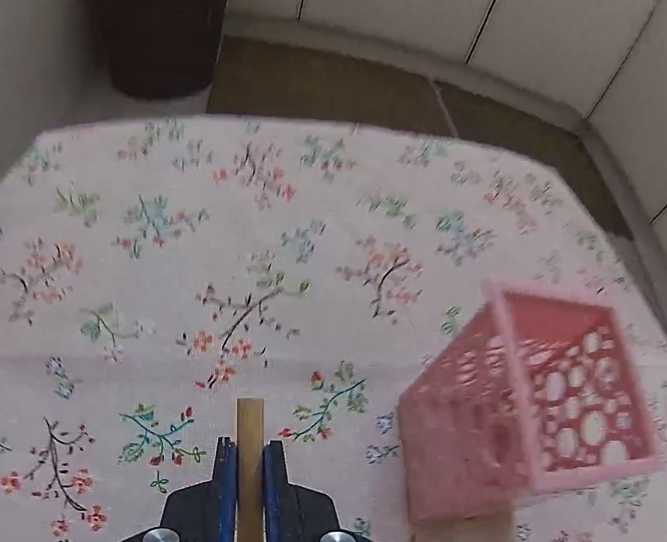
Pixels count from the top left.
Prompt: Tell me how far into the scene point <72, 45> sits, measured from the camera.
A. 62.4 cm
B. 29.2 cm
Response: A

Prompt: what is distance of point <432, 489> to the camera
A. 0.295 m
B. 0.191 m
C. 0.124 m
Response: B

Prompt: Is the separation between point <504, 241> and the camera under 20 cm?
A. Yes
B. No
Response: B

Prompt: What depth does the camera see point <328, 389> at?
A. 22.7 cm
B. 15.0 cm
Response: A

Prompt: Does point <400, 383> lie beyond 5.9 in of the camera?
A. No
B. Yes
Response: B

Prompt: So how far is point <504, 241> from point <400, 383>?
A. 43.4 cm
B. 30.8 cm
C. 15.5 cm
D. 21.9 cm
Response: C

